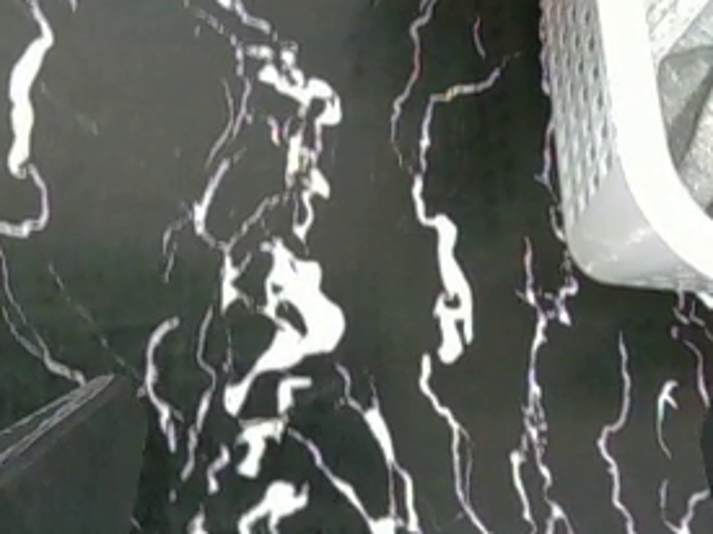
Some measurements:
[request] What's the camera-distance offset of point (94, 353) beyond point (11, 467)?
[reply] 19.9 centimetres
[request] How far off is point (35, 156) from point (94, 353)?
[reply] 6.7 centimetres
[request] what is distance of point (35, 156) to the camera
[reply] 32.6 centimetres
[request] Is point (429, 366) out past 60 centimetres from the camera?
[reply] no
[request] Tell me the distance from the camera to point (107, 524).
[reply] 13.8 centimetres
